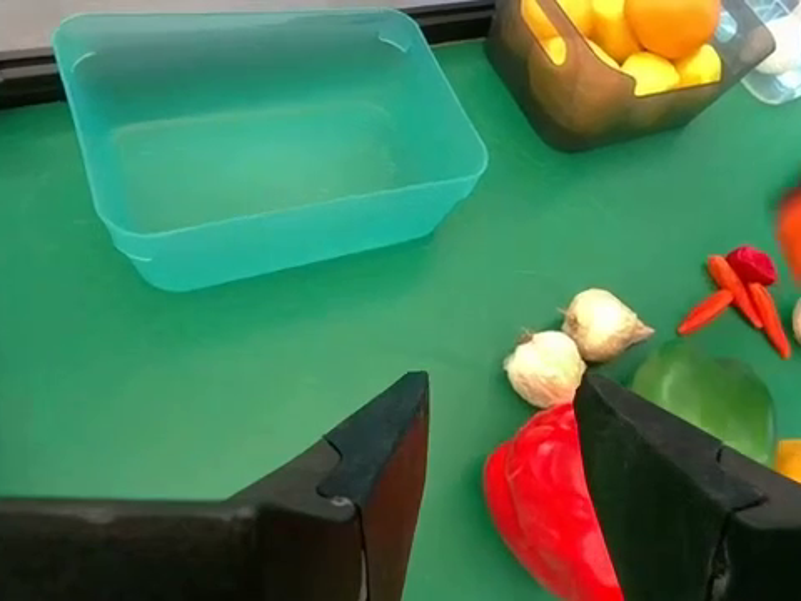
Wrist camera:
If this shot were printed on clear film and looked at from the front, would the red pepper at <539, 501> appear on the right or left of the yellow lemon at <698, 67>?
left
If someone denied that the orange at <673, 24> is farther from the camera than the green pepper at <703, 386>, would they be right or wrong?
wrong
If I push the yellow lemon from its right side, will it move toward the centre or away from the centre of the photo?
toward the centre
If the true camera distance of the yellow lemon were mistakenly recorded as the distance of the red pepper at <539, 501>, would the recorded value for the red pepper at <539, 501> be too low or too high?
too high
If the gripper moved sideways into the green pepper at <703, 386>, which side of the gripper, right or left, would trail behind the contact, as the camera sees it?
left
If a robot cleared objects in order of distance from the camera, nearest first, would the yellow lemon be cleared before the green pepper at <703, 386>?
no
